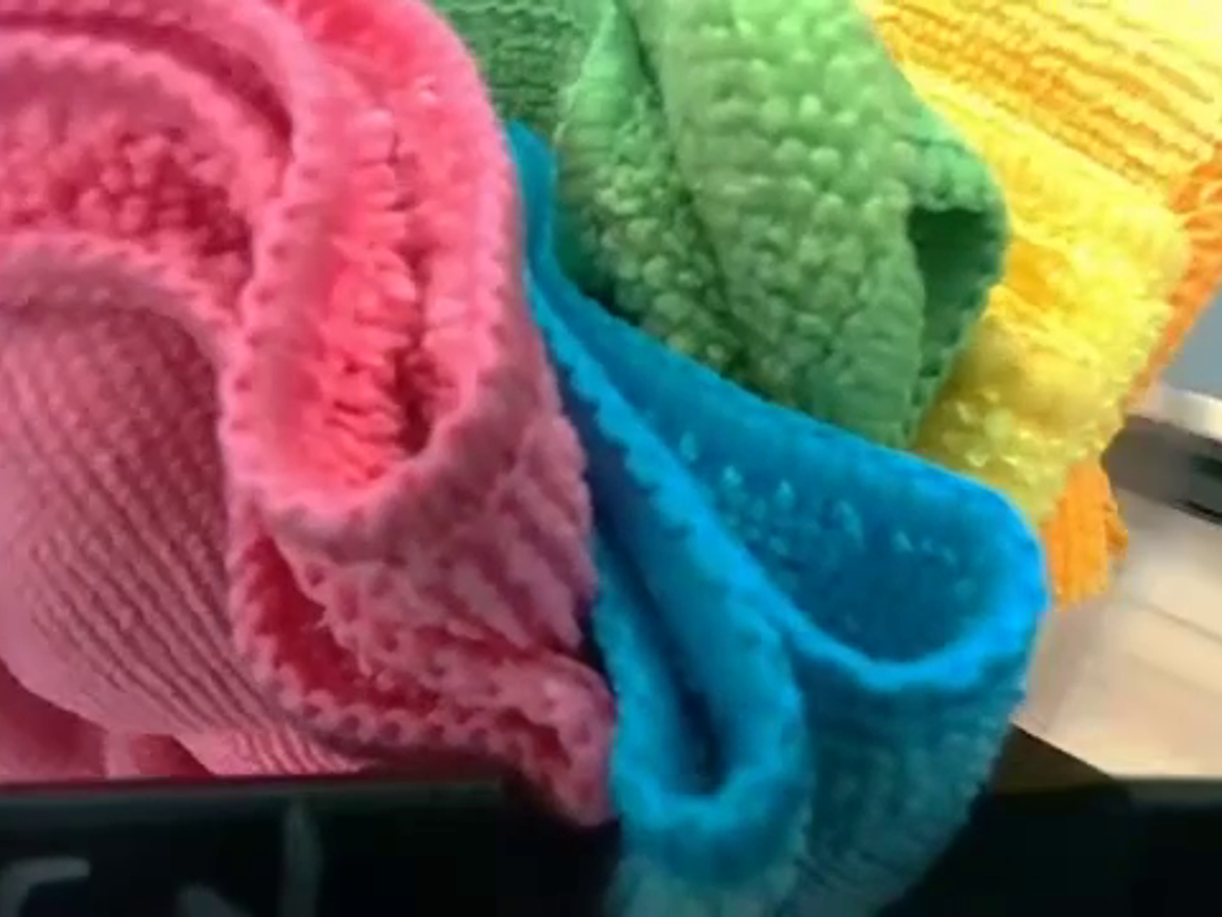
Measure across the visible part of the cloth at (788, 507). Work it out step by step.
True span ~ 3.1 cm
Edges: (597, 533), (971, 483)
Span in the image = sqrt((971 - 597)**2 + (533 - 483)**2) = 377 px
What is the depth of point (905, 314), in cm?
8.1
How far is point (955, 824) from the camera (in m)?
0.056
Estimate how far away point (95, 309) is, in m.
0.075
